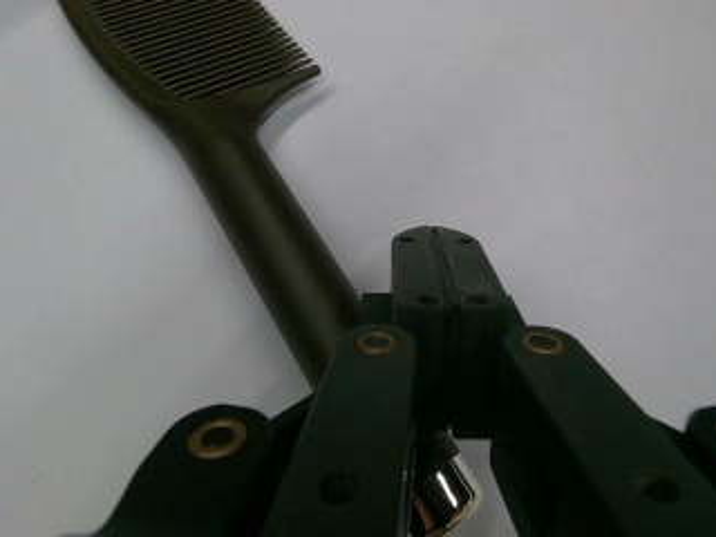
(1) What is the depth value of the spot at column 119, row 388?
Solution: 11.4 centimetres.
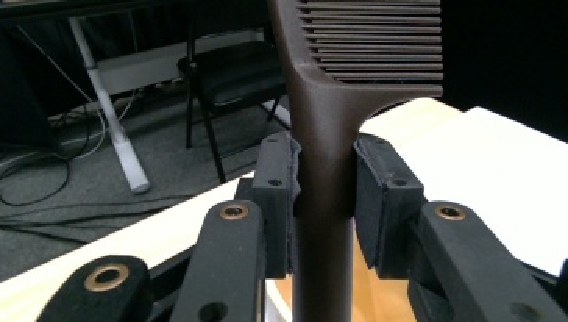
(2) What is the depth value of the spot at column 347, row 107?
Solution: 9.9 centimetres.
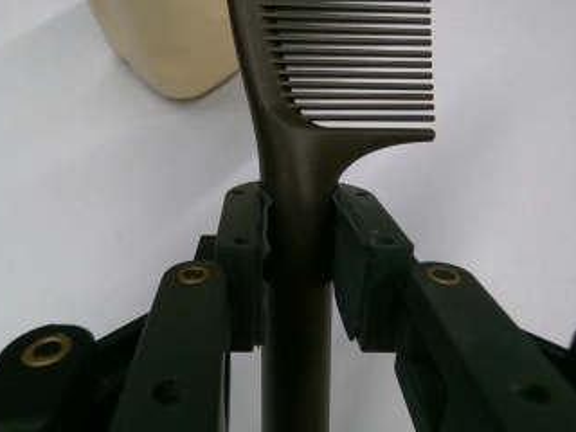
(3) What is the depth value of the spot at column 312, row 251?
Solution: 9.9 centimetres.
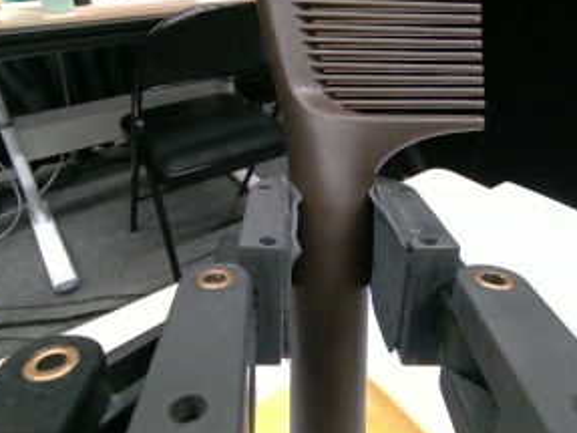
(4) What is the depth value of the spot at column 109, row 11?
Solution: 94.8 centimetres.
